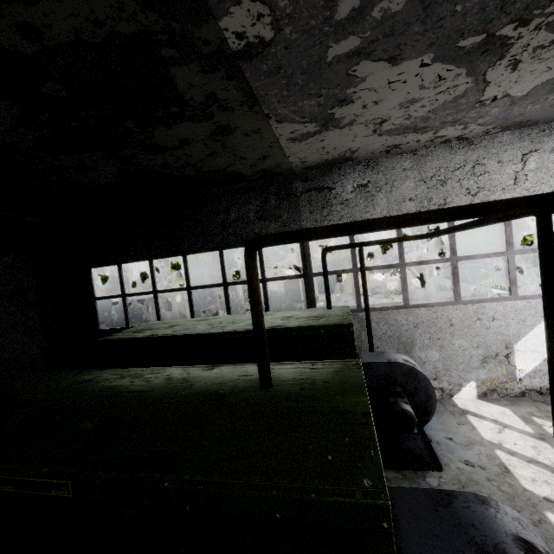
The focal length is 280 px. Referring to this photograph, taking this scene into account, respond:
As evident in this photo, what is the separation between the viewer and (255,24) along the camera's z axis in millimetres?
3055

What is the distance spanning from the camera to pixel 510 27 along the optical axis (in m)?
3.54

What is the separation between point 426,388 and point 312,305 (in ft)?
12.0

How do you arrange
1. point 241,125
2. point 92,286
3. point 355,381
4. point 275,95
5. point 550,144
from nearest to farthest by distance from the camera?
point 355,381 < point 275,95 < point 241,125 < point 550,144 < point 92,286

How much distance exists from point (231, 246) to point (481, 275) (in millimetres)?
37715

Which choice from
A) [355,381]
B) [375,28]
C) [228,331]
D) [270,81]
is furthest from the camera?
[228,331]

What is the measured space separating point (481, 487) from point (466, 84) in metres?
6.93

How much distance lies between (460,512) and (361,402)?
1.30 m

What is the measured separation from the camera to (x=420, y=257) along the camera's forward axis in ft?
43.4

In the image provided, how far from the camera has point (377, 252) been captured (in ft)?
39.2

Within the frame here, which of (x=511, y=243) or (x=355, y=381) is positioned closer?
(x=355, y=381)

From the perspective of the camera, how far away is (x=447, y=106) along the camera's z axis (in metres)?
5.36

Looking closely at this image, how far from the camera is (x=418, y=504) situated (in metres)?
2.52

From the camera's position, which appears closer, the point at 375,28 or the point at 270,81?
the point at 375,28

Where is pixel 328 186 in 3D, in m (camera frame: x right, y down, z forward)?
(1.49, -2.62, 8.02)

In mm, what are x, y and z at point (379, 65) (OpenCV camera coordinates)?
(1466, -3025, 3959)

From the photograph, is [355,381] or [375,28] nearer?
[355,381]

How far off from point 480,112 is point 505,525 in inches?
273

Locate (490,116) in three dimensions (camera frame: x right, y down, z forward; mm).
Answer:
(4643, -3494, 6027)

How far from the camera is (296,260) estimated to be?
31250 mm

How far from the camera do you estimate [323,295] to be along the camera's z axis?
101 ft

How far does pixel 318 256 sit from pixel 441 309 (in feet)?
21.9

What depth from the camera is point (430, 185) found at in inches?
293
